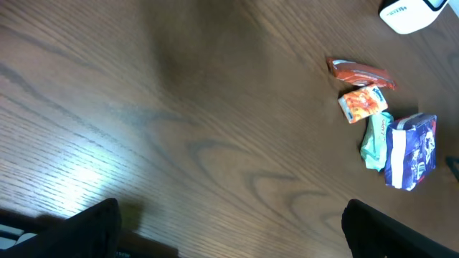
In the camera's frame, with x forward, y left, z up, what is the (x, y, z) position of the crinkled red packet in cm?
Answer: [41.8, -23.8, 9.8]
